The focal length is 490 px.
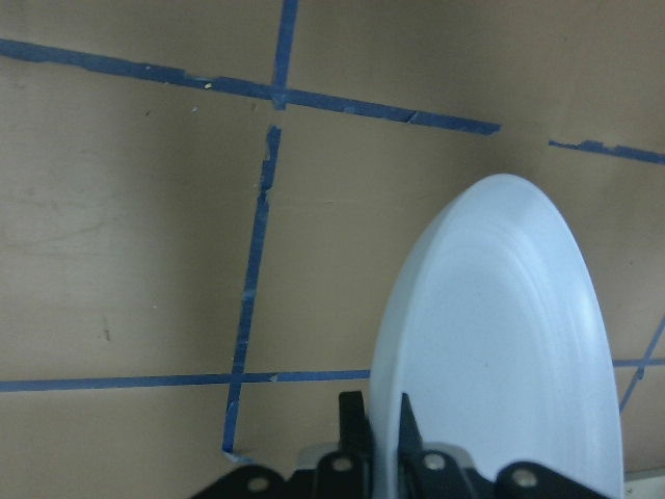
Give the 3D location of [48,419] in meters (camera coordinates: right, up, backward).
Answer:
(-0.243, -0.142, -0.401)

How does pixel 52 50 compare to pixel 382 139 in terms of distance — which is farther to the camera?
pixel 382 139

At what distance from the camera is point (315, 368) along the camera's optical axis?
0.460m

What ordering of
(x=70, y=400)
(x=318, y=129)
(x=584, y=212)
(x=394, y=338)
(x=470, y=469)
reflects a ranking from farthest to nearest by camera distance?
1. (x=584, y=212)
2. (x=70, y=400)
3. (x=318, y=129)
4. (x=394, y=338)
5. (x=470, y=469)

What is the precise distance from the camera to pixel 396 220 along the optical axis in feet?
1.369

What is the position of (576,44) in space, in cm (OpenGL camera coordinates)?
(19.1, 16.6, -39.3)

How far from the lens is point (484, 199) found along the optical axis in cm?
21.9

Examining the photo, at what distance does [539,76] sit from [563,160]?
84 millimetres

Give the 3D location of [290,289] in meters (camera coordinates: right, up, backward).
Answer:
(-0.043, -0.035, -0.416)

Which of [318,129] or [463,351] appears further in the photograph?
[318,129]

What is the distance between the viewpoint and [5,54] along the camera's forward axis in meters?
0.285

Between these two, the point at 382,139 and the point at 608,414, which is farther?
the point at 382,139

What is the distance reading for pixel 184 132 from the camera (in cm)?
33.6

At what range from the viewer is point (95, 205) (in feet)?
1.112

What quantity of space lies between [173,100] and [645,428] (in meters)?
0.725

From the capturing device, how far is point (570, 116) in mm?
421

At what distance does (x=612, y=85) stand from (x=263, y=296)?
13.85 inches

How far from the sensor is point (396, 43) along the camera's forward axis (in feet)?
1.154

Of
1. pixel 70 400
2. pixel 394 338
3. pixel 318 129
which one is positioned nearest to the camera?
pixel 394 338

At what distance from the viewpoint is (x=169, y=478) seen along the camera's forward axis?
0.467 meters

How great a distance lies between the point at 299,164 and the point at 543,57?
215 millimetres

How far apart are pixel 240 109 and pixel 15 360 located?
257 mm

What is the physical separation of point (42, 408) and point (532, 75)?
48.2 cm
